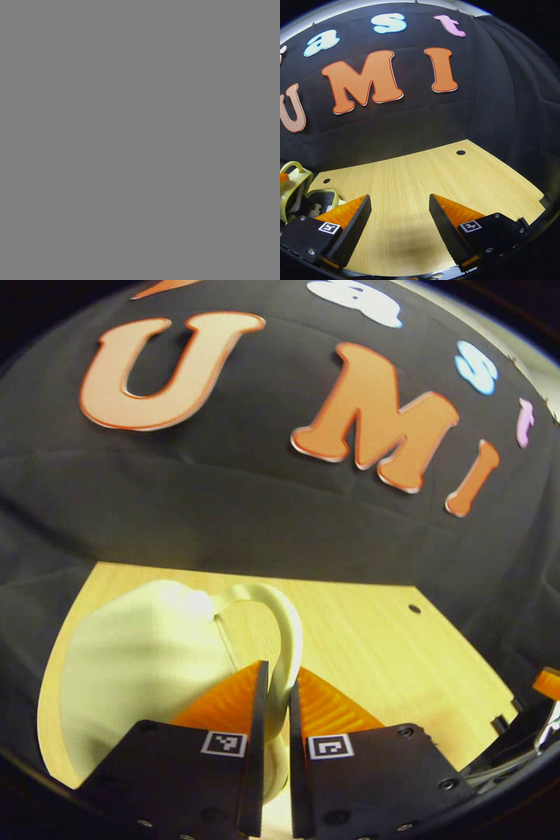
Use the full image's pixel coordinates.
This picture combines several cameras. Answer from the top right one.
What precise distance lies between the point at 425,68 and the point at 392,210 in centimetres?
76.9

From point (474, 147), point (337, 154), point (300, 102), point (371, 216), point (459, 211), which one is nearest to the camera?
point (459, 211)

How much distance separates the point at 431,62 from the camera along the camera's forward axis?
0.542 meters

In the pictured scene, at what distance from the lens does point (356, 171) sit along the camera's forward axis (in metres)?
0.690

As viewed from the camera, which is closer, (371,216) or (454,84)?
(371,216)

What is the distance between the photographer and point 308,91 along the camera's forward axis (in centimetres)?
42.5

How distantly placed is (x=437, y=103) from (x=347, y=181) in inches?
28.55

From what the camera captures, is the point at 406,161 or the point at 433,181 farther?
the point at 406,161

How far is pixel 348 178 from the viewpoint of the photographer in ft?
2.037

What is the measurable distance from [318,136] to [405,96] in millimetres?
583

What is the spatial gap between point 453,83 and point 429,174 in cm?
58.1

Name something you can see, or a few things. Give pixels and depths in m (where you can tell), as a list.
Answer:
- suitcase (297, 192)
- white skin care bottle (314, 212)
- bare wooden table (419, 183): 0.552 m

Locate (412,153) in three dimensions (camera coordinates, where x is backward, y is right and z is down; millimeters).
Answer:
(-815, -49, 100)

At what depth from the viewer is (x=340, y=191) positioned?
50.9 cm

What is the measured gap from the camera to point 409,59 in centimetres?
50.9

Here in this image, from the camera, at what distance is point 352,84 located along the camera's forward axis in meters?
0.497

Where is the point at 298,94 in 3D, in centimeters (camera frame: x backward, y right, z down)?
(-40.2, -68.3, -32.2)

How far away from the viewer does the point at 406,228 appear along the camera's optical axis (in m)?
0.324
